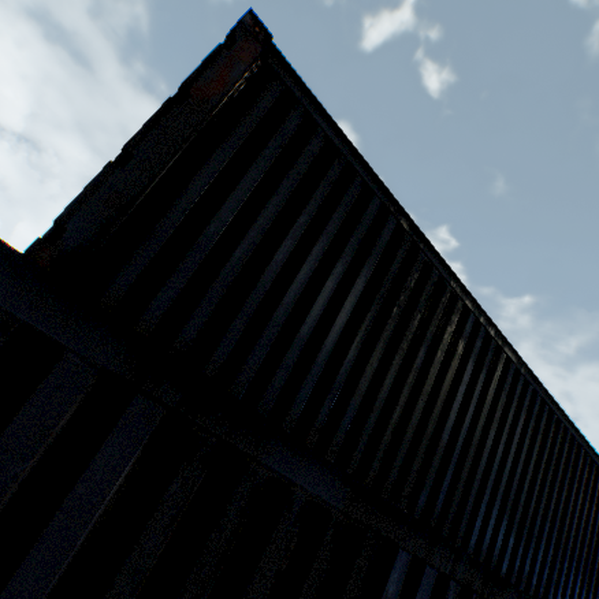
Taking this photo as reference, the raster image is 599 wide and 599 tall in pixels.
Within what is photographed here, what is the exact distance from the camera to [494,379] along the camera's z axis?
5730mm

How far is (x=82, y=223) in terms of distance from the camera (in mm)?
2937

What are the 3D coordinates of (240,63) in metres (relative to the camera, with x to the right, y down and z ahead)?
(-0.48, -1.94, 3.74)

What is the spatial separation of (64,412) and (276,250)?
8.31 feet

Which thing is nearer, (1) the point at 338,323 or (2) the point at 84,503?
(2) the point at 84,503

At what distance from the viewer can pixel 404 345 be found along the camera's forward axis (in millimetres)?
4735

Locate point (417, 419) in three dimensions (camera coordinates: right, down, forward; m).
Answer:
(1.34, 1.34, 4.77)

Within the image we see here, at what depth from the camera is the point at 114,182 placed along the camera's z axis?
307 cm

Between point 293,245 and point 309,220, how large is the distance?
1.04ft

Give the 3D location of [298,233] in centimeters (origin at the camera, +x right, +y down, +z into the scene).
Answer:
(1, -60, 402)

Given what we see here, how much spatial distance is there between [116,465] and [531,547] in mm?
6620

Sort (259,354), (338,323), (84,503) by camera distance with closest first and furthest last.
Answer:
(84,503), (259,354), (338,323)

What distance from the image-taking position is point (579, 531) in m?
6.90

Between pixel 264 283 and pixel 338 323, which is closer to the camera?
pixel 264 283

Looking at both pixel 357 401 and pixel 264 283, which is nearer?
pixel 264 283

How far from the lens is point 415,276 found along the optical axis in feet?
16.2

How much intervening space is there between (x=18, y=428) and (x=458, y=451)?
4.89m

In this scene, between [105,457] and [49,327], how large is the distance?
51 cm

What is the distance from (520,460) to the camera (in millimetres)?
5974

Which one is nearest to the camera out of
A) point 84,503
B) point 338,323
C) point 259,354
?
point 84,503

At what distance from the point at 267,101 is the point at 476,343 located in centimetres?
381

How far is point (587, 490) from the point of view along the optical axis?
7180 mm

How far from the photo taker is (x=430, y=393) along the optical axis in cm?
496
